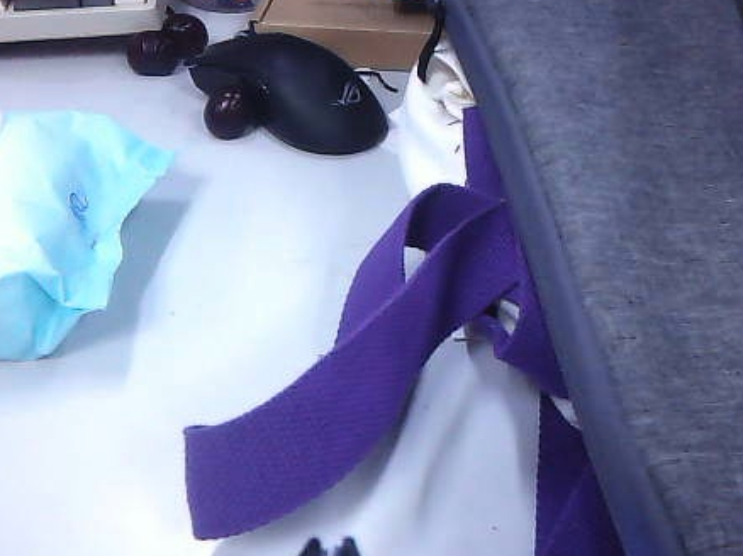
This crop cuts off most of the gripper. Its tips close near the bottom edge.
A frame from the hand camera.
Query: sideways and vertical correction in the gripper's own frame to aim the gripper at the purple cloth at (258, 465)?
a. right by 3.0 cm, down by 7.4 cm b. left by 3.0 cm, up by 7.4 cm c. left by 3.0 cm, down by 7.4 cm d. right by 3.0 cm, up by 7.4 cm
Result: c
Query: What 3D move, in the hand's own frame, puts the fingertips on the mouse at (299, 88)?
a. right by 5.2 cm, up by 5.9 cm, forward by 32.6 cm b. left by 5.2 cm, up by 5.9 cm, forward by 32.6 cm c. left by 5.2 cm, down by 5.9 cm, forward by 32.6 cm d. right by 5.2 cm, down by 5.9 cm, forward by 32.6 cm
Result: c
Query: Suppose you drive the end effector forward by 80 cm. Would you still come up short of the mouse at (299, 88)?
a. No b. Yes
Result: a
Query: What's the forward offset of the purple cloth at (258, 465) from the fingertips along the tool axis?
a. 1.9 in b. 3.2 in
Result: b
